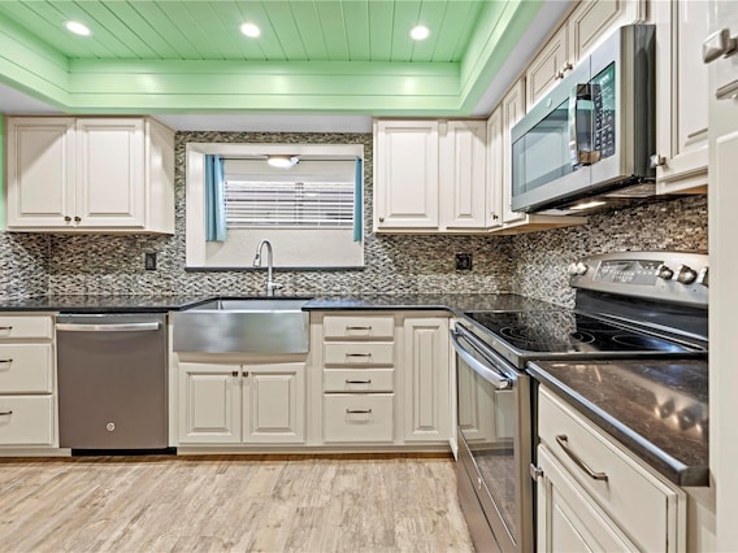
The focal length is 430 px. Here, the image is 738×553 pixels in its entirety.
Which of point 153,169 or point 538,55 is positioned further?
point 153,169

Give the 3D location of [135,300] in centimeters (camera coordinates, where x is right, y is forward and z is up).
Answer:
(-149, 281, -15)

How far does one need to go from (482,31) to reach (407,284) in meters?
1.65

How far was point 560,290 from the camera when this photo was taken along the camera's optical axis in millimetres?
2337

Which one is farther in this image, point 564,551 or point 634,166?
point 634,166

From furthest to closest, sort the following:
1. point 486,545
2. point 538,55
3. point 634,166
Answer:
point 538,55
point 486,545
point 634,166

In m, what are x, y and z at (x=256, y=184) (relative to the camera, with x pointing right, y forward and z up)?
(-0.88, 3.44, 0.72)

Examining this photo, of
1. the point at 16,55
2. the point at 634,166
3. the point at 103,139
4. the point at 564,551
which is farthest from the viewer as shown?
the point at 103,139

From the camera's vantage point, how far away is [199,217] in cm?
322

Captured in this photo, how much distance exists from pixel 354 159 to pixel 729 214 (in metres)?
3.02

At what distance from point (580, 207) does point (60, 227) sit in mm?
3045

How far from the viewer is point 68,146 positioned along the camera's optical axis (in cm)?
280

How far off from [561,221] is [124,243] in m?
2.89

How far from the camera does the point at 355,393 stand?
2.53m

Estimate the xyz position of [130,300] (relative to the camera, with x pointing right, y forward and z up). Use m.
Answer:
(-1.52, 2.81, -0.15)

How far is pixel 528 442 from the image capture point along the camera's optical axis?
1116 mm

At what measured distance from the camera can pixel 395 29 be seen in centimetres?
229

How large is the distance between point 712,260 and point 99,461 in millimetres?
3021

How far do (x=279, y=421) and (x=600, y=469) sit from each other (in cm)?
204

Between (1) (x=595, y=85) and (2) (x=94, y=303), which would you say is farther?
(2) (x=94, y=303)

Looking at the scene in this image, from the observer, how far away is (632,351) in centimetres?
117

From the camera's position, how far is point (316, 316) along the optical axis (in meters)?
2.52

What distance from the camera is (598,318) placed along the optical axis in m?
1.79
